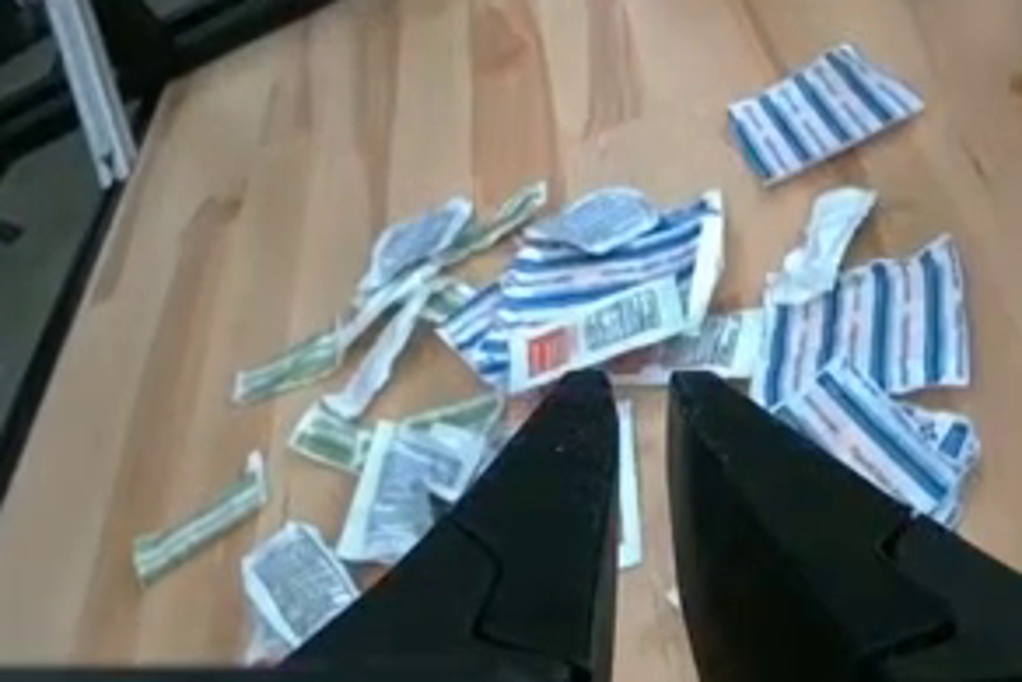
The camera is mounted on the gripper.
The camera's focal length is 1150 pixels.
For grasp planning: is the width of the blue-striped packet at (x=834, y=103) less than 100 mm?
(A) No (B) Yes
B

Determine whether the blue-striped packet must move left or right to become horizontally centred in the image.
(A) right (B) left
B

